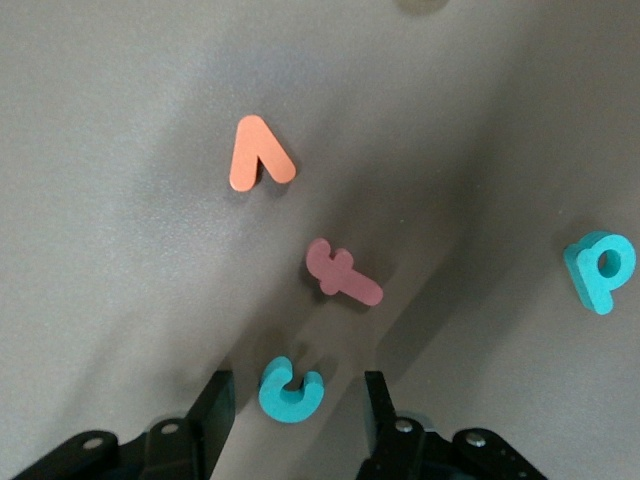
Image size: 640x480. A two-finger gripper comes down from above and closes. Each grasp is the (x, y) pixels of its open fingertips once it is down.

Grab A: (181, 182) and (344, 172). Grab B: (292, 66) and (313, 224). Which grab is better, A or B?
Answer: A

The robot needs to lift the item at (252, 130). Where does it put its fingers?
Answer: [[235, 51], [279, 243]]

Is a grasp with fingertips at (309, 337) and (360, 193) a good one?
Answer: Yes

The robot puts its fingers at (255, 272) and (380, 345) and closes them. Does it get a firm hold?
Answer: No

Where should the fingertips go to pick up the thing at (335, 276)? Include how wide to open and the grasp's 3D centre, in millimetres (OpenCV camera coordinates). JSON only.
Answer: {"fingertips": [[302, 215], [376, 327]], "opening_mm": 53, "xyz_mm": [7, 11, 148]}

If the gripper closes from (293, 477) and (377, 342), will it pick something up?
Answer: No

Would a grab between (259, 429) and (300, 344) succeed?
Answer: Yes

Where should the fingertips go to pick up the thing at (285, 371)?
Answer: [[231, 397], [348, 384]]

